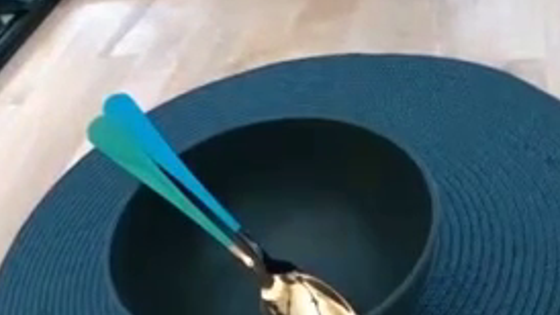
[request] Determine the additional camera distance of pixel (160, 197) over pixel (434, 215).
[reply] The gap is 0.059 m.
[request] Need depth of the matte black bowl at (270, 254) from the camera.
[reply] The matte black bowl at (270, 254) sits about 0.348 m away.
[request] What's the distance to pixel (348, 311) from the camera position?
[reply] Close to 0.307 m.
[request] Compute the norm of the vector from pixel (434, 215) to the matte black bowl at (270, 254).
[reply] It comes to 0.104 m.
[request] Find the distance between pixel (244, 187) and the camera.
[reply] Looks like 0.357 m.
